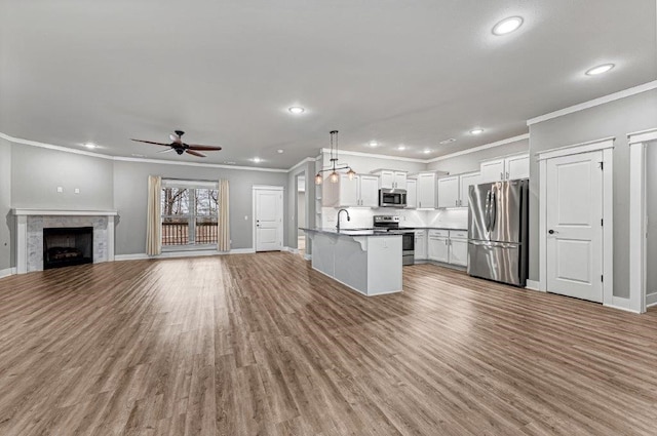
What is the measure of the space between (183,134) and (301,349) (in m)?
4.90

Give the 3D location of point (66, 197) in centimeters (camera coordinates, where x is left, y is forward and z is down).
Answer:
(639, 659, -50)

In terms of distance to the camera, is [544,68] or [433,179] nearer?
[544,68]

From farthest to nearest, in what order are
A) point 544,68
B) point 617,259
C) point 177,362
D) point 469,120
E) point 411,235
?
point 411,235 > point 469,120 > point 617,259 > point 544,68 > point 177,362

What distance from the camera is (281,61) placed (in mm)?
2816

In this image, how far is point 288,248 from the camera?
951 centimetres

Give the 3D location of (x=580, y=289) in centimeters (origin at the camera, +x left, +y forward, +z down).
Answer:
(-366, 393, 104)

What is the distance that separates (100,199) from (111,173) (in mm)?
772

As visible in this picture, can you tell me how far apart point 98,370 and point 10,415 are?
0.50 m

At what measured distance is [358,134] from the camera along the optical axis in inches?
213

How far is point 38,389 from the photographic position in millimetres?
1908

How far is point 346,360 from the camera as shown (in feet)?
7.51

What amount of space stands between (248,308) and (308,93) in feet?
9.69

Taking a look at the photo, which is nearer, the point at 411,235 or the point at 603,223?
the point at 603,223

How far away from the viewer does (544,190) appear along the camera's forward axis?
170 inches

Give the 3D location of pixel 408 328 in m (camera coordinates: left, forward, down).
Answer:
(-0.86, 2.93, 1.20)

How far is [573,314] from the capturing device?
3350mm

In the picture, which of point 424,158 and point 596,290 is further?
point 424,158

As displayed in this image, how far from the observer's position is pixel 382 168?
7.10 metres

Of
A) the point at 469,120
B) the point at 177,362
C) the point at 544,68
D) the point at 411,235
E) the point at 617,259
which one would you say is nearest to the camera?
the point at 177,362

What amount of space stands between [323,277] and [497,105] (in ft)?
13.4

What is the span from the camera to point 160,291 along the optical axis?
4383 mm

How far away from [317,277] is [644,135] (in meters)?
5.08
